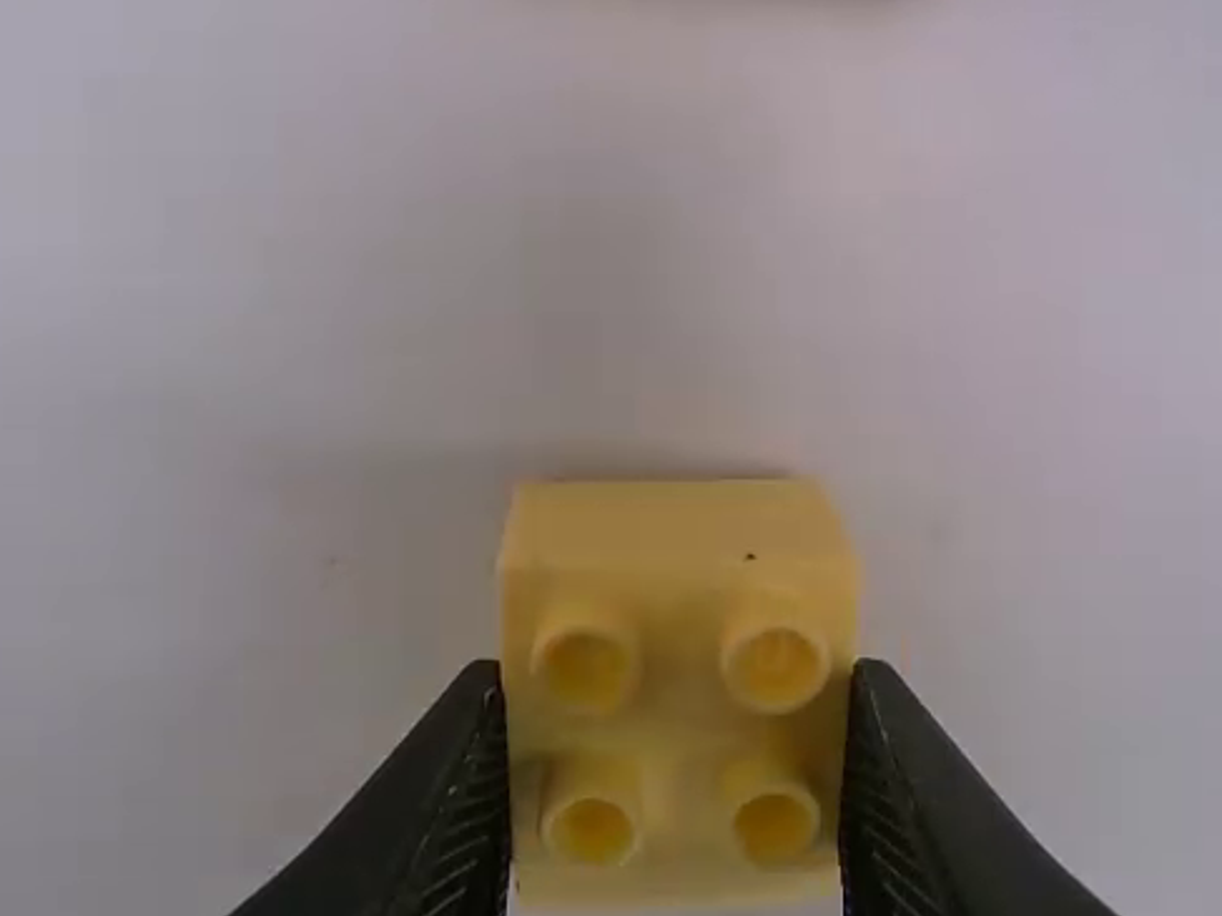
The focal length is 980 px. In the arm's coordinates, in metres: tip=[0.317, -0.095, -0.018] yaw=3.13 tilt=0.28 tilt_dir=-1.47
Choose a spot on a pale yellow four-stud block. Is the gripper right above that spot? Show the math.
Pale yellow four-stud block: at (676, 580)
Spot straight below the gripper: (666, 718)
Gap right in the picture ≈ 0.001 m
Gap up in the picture ≈ 0.018 m
Picture right, in the arm's axes = (cos(yaw), sin(yaw)) = (cos(3.13), sin(3.13)) = (-1.000, 0.012)
Picture up, in the arm's axes = (-sin(yaw), cos(yaw)) = (-0.012, -1.000)
Move = gap right × picture right + gap up × picture up = 0.001 × (-1.000, 0.012) + 0.018 × (-0.012, -1.000) = (-0.001, -0.018) m
New position = tip + move = (0.317, -0.095) + (-0.001, -0.018) = (0.316, -0.113) m
Distance to move = √((-0.001)² + (-0.018)²) = 0.018 m
Lined up (within 0.02 m)? 0.018 < 0.02, so yes
